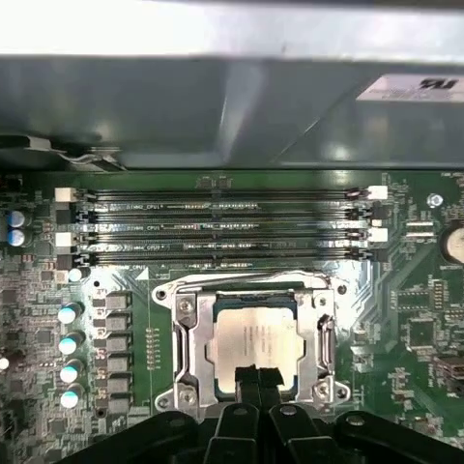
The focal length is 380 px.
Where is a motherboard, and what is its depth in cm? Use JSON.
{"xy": [98, 302], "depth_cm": 19.3}
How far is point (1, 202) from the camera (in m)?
0.189
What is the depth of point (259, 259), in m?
0.199
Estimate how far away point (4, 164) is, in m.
0.175
